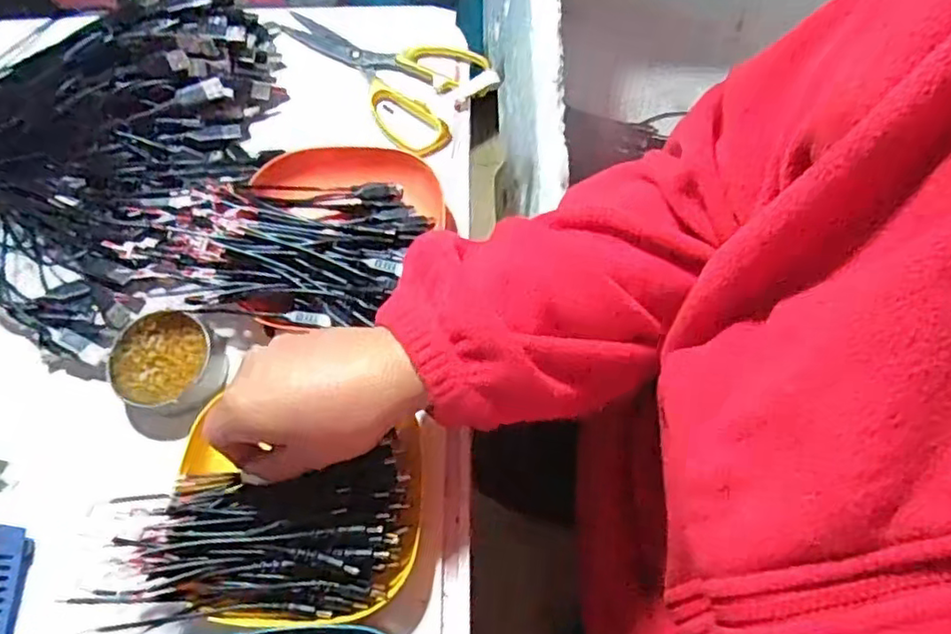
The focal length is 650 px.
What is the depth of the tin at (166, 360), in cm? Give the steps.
Edge pixels: (106, 363), (226, 363)
True span across the line of sight ~ 7.6 cm
Span in the image = 226 - 106 = 120 px
Distance = focal length * true span / span in the image = 650 * 7.6 / 120 = 41.2 cm
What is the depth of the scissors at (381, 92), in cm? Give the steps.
Edge pixels: (291, 10), (439, 152)
True span across the line of sight ~ 16.3 cm
Span in the image = sqrt((439 - 291)**2 + (152 - 10)**2) = 205 px
Distance = focal length * true span / span in the image = 650 * 16.3 / 205 = 51.7 cm
